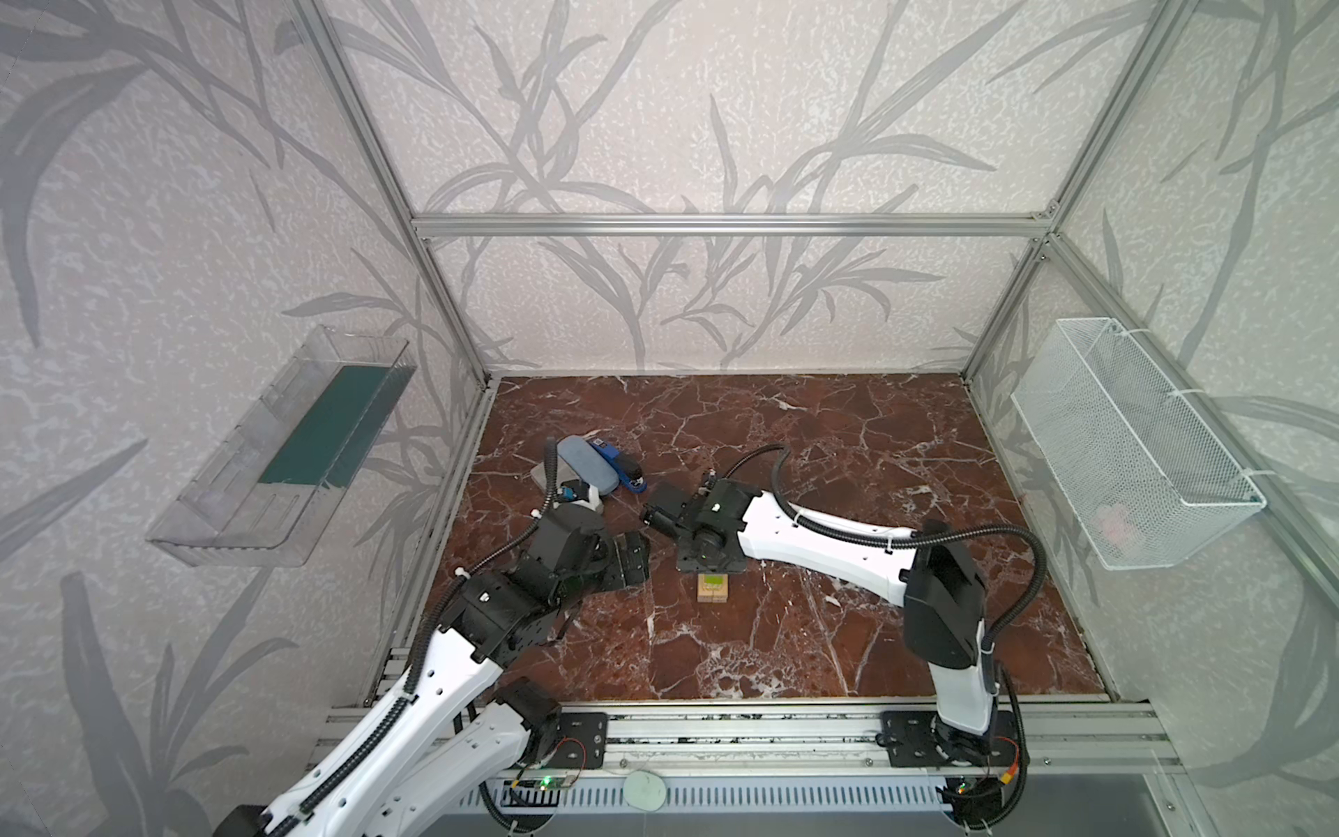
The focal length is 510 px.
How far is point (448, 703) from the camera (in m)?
0.454
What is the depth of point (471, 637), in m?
0.475
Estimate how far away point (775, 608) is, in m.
0.883
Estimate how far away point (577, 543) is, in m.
0.549
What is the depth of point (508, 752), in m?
0.607
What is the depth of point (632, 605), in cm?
88.7
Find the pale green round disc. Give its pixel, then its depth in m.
(644, 790), 0.693 m
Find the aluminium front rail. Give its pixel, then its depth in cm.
(1068, 739), 76.7 cm
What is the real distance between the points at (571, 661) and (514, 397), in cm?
62.4
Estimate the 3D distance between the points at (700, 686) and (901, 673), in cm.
32.0
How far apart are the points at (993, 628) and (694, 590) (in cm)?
48.8
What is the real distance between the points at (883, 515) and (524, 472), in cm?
72.9
